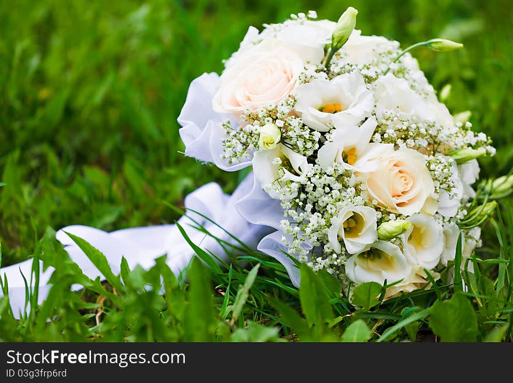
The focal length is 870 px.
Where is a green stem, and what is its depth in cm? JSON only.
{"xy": [406, 51], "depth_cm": 65.9}
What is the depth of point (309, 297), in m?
0.577
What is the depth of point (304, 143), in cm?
62.0
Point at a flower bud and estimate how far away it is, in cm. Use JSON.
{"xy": [344, 28], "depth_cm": 62.8}
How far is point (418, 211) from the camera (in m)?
0.613
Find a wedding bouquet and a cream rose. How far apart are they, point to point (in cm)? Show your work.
Wedding bouquet: pixel (344, 152), depth ≈ 62.8 cm
Cream rose: pixel (257, 77), depth ≈ 64.7 cm
Offset in the image plane ≈ 8.4 cm
Depth offset = 64.7 - 62.8 = 1.9 cm
Total distance = √(offset in the image plane² + depth offset²) = √(8.4² + 1.9²) = 8.6 cm
